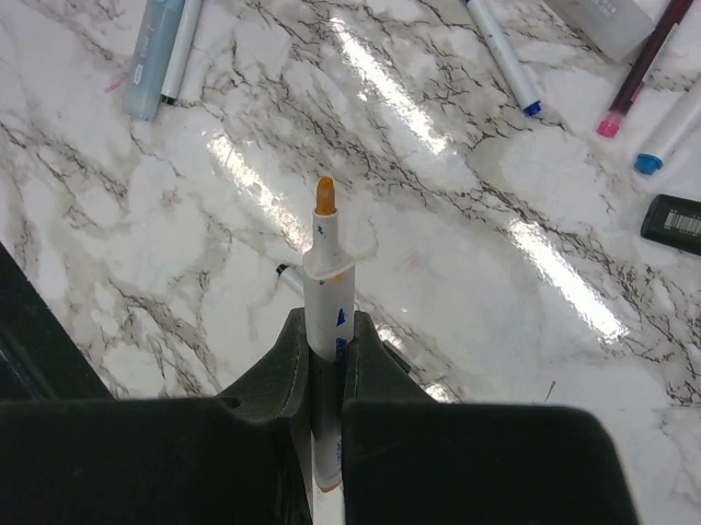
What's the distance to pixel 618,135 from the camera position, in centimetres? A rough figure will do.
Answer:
23 centimetres
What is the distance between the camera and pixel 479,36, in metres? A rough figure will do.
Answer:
0.24 metres
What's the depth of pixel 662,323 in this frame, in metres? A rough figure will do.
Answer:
0.23 metres
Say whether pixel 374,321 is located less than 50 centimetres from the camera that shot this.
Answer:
yes
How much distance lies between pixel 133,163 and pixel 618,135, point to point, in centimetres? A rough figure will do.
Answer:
31 centimetres
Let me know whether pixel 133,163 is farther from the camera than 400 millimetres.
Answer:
no
